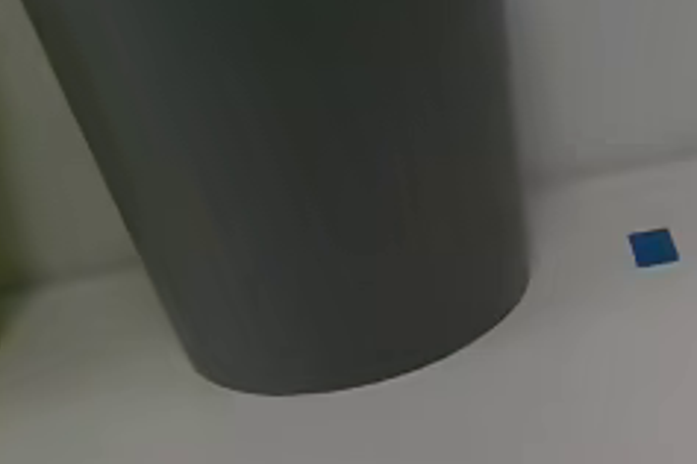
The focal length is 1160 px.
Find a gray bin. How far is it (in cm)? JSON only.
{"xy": [289, 51], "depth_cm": 38.8}
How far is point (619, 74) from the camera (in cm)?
60.2
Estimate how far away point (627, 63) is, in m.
0.60
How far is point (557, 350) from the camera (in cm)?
45.0
